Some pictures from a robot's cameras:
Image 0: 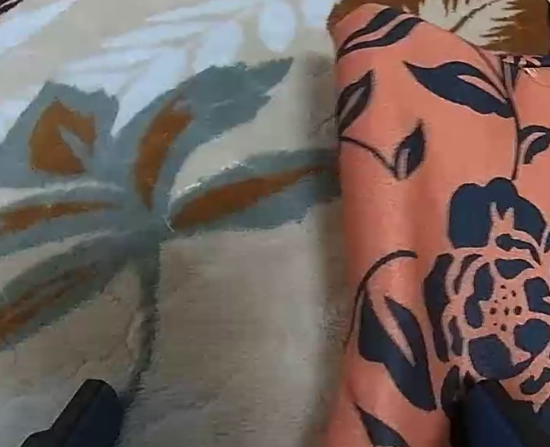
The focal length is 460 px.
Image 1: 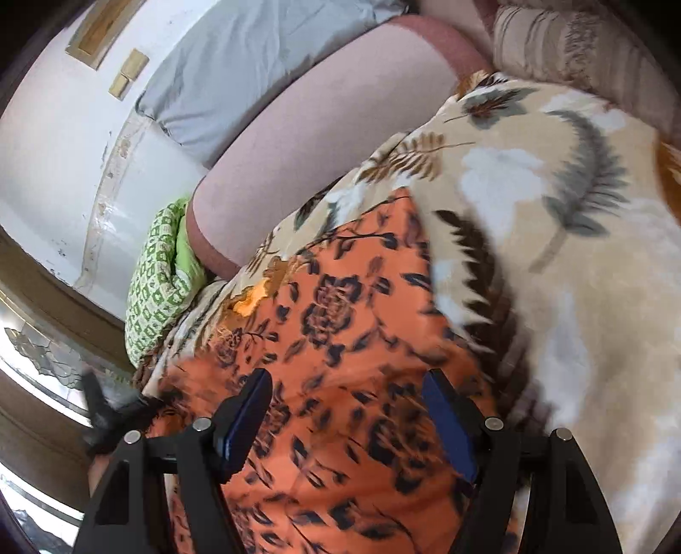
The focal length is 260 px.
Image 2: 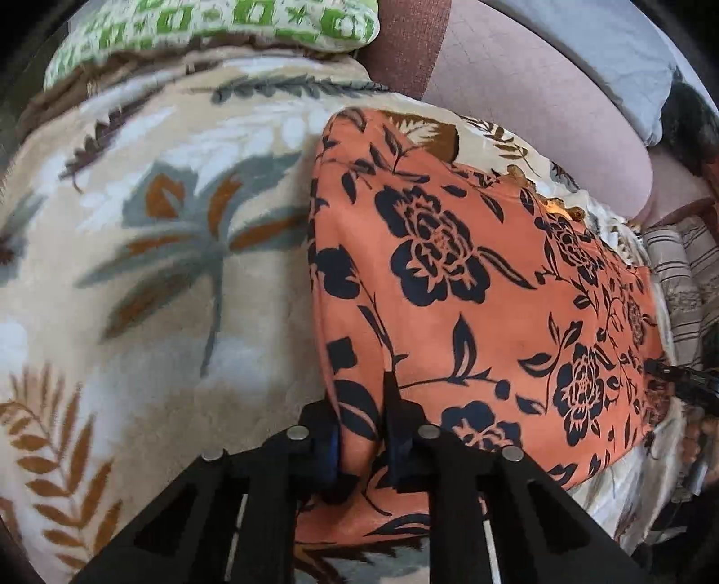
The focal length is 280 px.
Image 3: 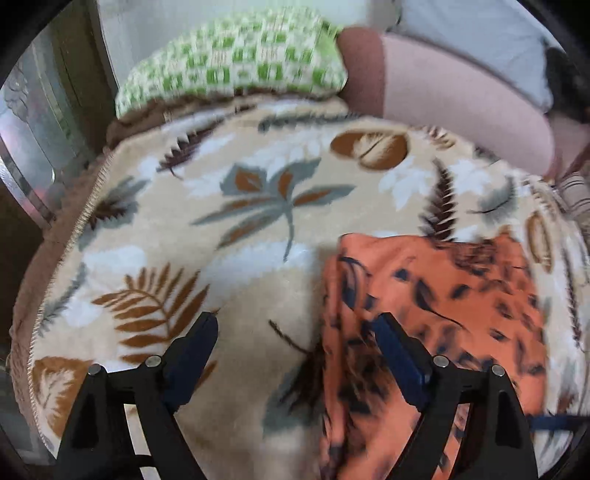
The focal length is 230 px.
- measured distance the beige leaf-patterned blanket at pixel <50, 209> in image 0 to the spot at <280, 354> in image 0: 10 cm.
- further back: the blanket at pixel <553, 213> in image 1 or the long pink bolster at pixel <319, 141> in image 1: The long pink bolster.
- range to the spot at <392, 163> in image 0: 13 cm.
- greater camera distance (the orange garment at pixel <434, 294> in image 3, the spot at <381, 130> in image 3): The spot at <381, 130> in image 3.
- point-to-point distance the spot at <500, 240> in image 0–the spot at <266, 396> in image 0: 8 cm.
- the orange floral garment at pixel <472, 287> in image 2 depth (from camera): 14 cm.
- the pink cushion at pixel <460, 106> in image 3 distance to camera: 33 cm.
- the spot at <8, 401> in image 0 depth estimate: 11 cm.
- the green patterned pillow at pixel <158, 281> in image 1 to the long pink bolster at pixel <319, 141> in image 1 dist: 50 cm.
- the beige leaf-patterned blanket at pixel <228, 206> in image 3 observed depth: 25 cm.
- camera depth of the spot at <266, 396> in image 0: 12 cm.
